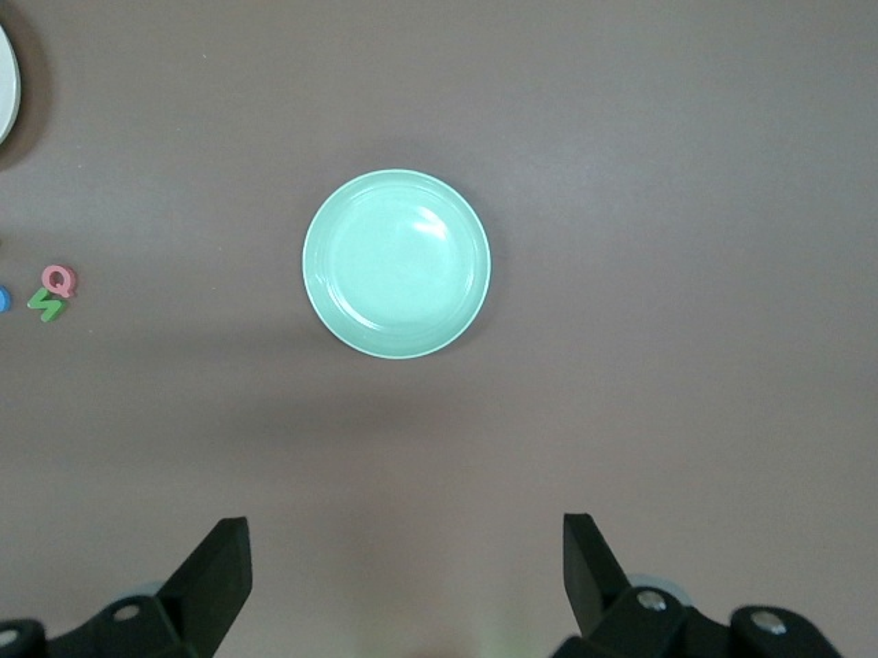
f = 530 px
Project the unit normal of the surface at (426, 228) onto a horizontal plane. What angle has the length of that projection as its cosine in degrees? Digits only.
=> 89
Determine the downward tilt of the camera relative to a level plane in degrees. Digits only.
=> 80
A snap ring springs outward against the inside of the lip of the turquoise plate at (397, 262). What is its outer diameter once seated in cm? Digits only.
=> 18.7
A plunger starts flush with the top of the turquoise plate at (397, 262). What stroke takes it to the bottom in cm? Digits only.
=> 1.9
